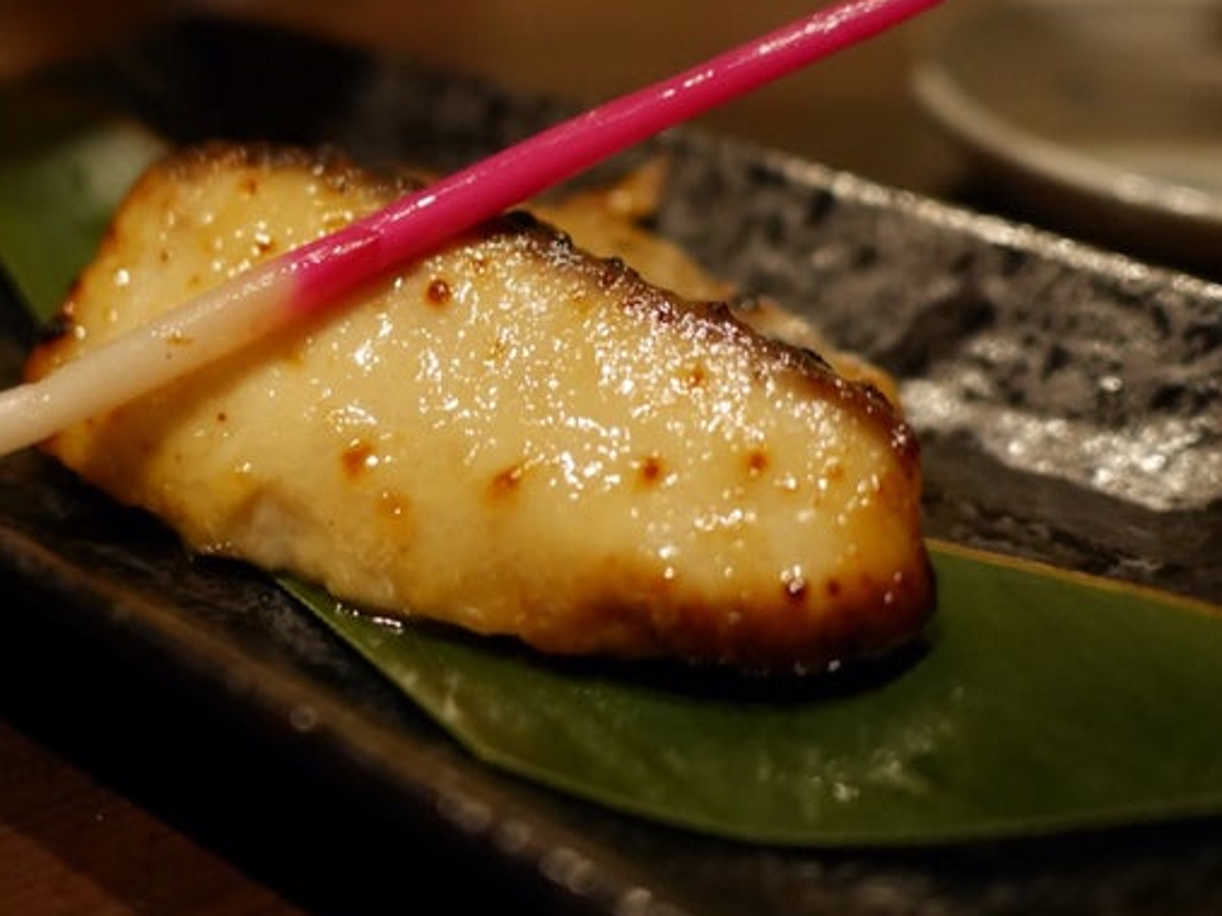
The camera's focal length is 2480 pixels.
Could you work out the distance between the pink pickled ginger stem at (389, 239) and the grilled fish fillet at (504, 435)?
The distance is about 2.4 cm.
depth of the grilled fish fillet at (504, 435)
Maybe 24.4 cm.
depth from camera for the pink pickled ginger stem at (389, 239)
Depth: 25.3 cm.
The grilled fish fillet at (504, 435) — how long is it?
It measures roughly 8.9 cm.
